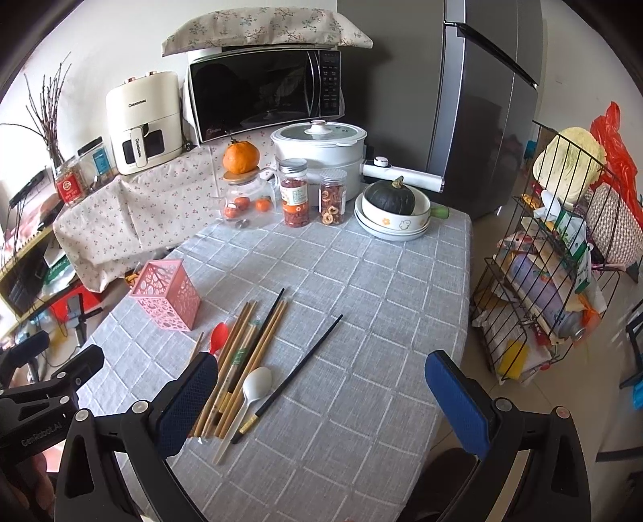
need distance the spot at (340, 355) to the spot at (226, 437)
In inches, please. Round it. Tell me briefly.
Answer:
Around 8 inches.
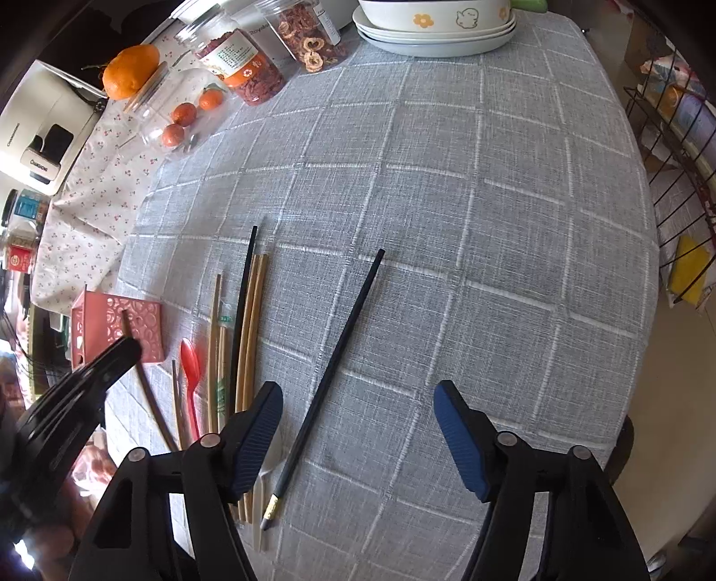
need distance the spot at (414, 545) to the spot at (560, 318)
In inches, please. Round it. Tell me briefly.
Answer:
Around 7 inches.
